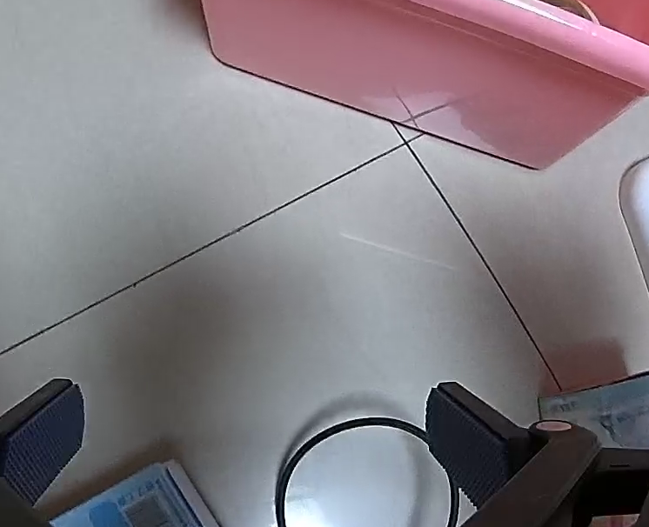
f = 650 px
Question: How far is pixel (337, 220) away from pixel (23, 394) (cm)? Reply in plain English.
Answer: The segment joining pixel (337, 220) and pixel (23, 394) has a length of 20.5 centimeters.

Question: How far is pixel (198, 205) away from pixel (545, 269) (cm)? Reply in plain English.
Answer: The segment joining pixel (198, 205) and pixel (545, 269) has a length of 21.3 centimeters.

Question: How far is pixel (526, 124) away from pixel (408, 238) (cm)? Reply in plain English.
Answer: The segment joining pixel (526, 124) and pixel (408, 238) has a length of 9.6 centimeters.

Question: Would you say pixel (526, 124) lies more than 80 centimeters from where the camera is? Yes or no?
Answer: No

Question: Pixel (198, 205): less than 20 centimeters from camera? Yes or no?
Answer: No

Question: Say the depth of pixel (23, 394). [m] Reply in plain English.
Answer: The distance from the camera to pixel (23, 394) is 0.325 meters.

